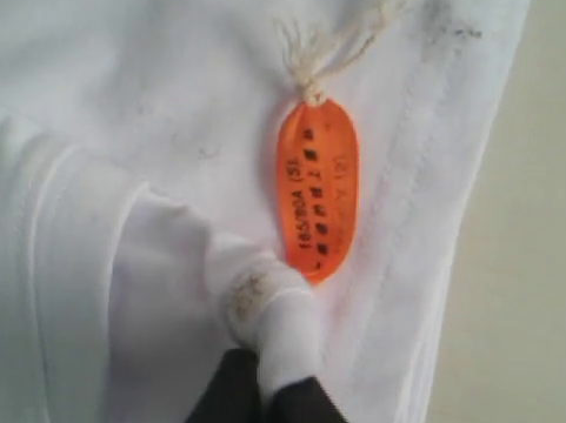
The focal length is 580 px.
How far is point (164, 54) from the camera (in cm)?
13.9
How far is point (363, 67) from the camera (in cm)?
13.8
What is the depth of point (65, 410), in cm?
14.2
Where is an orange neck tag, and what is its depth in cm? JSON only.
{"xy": [318, 192], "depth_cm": 13.5}
